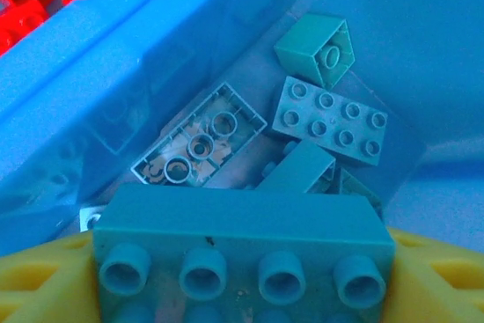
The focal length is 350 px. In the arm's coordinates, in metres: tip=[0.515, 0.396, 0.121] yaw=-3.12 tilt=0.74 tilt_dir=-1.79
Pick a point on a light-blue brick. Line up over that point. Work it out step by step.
Light-blue brick: pixel (243, 230)
Where the gripper would land: (240, 243)
Gap right in the picture ~ -0.005 m
Gap up in the picture ~ 0.005 m
Picture right, in the arm's axes = (cos(yaw), sin(yaw)) = (cos(-3.12), sin(-3.12)) = (-1.000, -0.022)
Picture up, in the arm's axes = (-sin(yaw), cos(yaw)) = (0.022, -1.000)
Move = gap right * picture right + gap up * picture up = -0.005 * (-1.000, -0.022) + 0.005 * (0.022, -1.000) = (0.005, -0.005) m
New position = tip + move = (0.515, 0.396) + (0.005, -0.005) = (0.520, 0.391) m
Length of the move = sqrt(0.005**2 + (-0.005)**2) = 0.007 m
Lined up before moving (within 0.02 m)? 0.007 < 0.02, so yes
